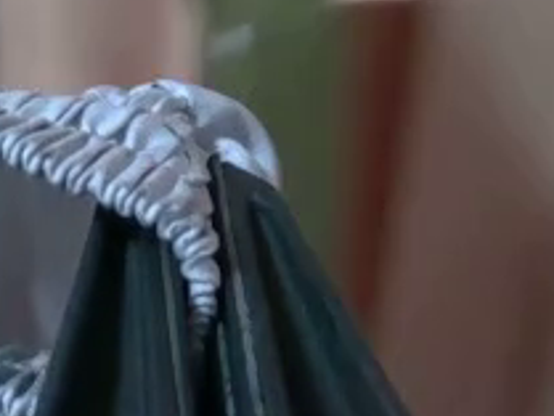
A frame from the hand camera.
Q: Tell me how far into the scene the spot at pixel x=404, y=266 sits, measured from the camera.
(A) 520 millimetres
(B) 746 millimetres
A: (B)
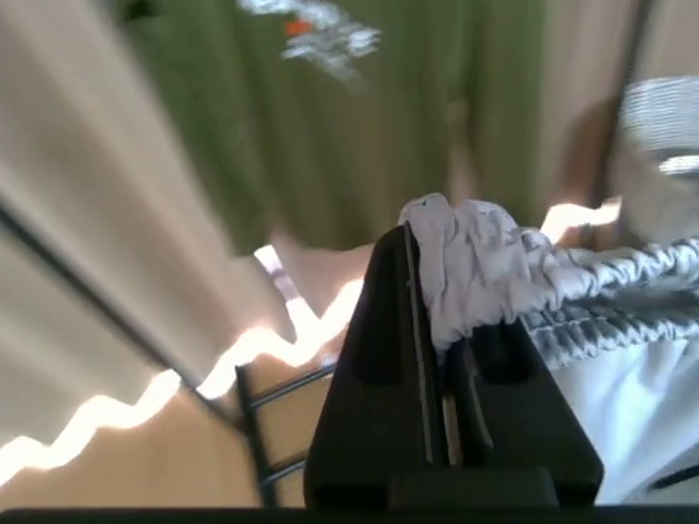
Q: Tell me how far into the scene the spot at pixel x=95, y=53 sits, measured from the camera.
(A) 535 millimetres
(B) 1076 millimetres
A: (A)
